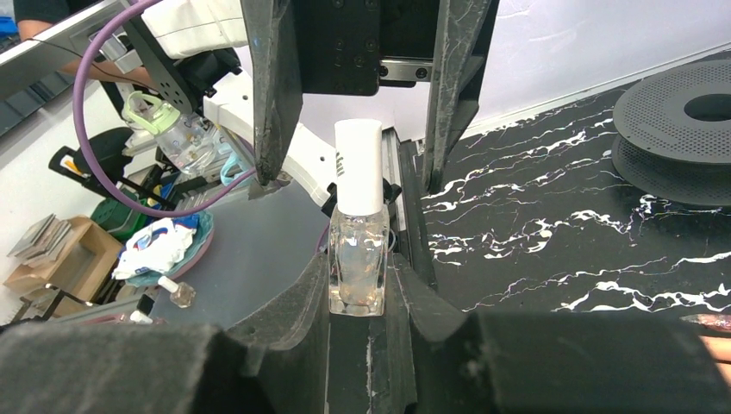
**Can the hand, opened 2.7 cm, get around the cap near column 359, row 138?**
yep

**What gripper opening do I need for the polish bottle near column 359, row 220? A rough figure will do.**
2 cm

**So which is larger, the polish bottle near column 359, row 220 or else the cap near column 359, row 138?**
the polish bottle

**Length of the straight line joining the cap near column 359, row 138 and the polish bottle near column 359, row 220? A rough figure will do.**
3 cm

